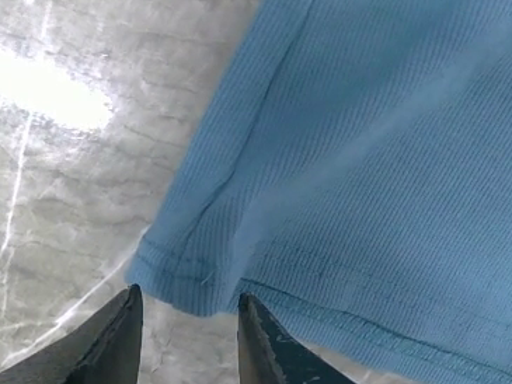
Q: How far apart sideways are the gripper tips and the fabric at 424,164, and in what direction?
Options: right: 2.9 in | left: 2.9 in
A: right: 2.9 in
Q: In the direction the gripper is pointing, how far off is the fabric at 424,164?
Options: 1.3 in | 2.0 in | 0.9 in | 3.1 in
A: 2.0 in
